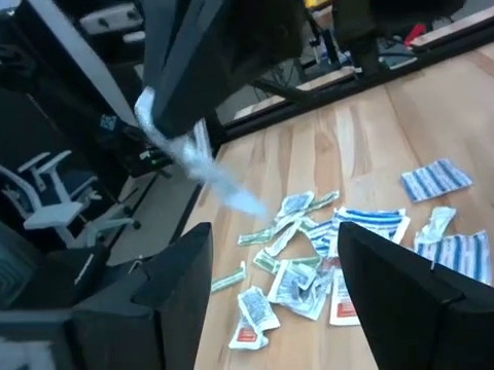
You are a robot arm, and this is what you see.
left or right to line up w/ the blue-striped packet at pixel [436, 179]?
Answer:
right
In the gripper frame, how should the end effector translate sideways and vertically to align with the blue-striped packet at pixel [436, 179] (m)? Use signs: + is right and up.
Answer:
(0.206, -0.076)
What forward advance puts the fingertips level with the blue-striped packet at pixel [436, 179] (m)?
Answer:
0.272
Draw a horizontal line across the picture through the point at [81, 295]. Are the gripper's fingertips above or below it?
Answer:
above
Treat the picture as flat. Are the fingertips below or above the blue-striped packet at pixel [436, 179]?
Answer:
below
